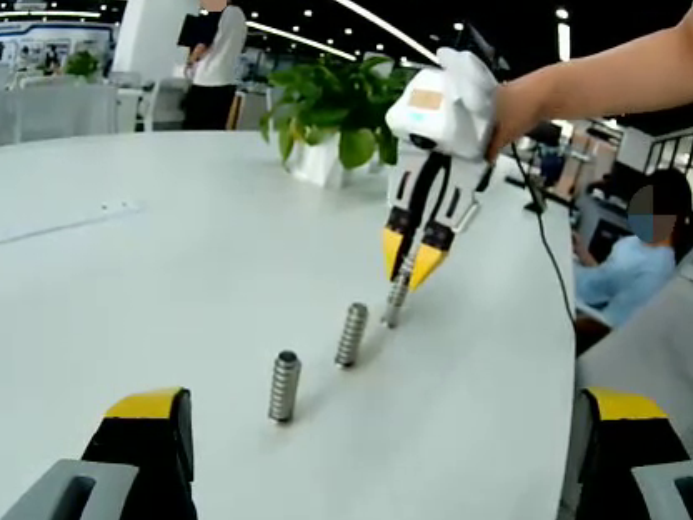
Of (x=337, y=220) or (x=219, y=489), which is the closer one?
(x=219, y=489)

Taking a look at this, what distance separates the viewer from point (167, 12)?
4.065 m

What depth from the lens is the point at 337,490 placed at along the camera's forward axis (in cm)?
17.6

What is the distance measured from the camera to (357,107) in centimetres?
63.8

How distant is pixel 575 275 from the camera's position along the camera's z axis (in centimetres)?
103.4

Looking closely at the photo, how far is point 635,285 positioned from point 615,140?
17.952 ft

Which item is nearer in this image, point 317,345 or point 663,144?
point 317,345

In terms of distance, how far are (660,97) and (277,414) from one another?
1.380 feet

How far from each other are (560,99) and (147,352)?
0.414 metres

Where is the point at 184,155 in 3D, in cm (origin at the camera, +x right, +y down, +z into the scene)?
(-39.5, -24.4, 75.9)

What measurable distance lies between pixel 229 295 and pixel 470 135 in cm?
25.9

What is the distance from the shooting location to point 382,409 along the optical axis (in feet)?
0.802

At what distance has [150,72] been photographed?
14.335 ft

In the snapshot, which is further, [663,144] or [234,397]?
[663,144]

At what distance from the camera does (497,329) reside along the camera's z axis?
0.377m

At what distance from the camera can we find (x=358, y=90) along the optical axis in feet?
2.089

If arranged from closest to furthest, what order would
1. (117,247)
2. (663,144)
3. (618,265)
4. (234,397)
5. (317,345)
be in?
1. (234,397)
2. (317,345)
3. (117,247)
4. (618,265)
5. (663,144)

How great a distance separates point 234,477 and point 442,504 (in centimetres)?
12.6

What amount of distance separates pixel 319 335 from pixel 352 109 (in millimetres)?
489

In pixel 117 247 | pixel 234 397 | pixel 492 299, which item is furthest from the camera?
pixel 492 299

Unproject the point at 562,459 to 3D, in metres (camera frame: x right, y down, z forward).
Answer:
(0.167, 0.164, 0.210)

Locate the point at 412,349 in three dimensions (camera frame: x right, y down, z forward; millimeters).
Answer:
(60, 84, 318)

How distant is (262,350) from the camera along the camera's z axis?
0.899ft
